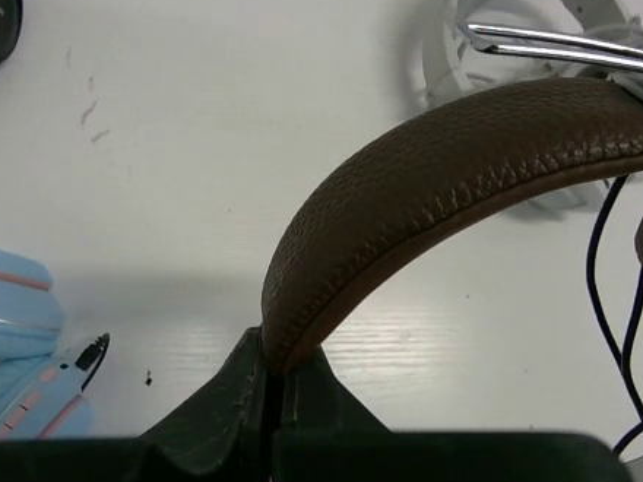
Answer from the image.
How far back from the lens is the spot at x=330, y=145 (inches)?
Roughly 16.8 inches
Say which is nearer to the lens: the spot at x=76, y=305 or the spot at x=522, y=41.
The spot at x=522, y=41
Looking at this photo, is the spot at x=525, y=384 or the dark brown headband @ x=452, y=168 farther from where the picture was taken?
The spot at x=525, y=384
From where this photo was taken, how far away is the spot at x=471, y=221 (inches)?
Roughly 3.7 inches
What is the distance between the camera and the spot at x=632, y=221 (inches)?
Roughly 19.9 inches
Is it more than 9 inches from the camera to the spot at x=392, y=332?
Yes
